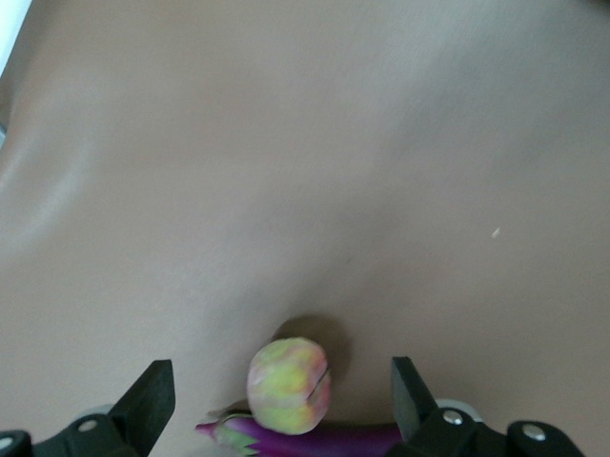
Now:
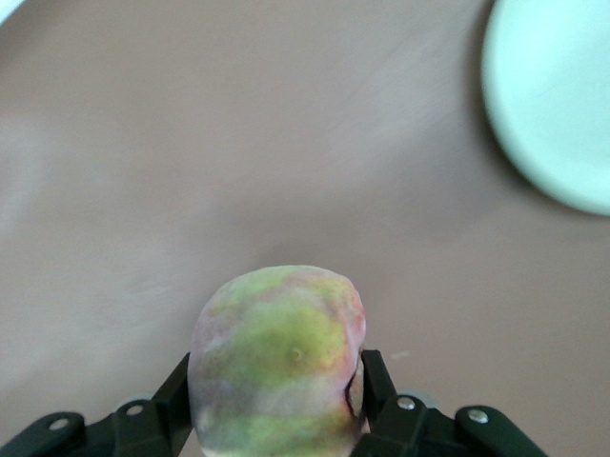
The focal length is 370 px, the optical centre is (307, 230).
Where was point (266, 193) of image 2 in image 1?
[321, 88]
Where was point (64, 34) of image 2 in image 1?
out of view
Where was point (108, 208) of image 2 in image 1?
[170, 140]
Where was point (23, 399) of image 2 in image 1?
[131, 339]
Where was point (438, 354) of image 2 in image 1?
[535, 227]
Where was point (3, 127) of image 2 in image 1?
[63, 82]
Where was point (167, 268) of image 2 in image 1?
[236, 189]
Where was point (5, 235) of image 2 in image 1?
[85, 187]
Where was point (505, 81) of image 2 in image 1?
out of view
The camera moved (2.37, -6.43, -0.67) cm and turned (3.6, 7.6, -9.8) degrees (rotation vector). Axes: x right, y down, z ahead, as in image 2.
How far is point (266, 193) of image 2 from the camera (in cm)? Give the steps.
Same point in image 1: (321, 88)
Lens distortion: small
Without the rotation = (321, 88) rotated by (-3.6, -7.6, 9.8) degrees = (294, 114)
Disparity in y = 114 - 193 = -79 px
Pixels from centre = 114 - 230 = -116 px
Depth = (focal length * move down - pixels from centre * move ahead) / disparity = (370 * (-6.43) - (-116) * (-0.67)) / (-79) = (-2379.1 - 77.72) / (-79) = -2456.82 / (-79) = 31.1 cm
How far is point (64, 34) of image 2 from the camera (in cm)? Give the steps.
Same point in image 1: out of view, so can't triangulate
Depth ~ 29.9 cm
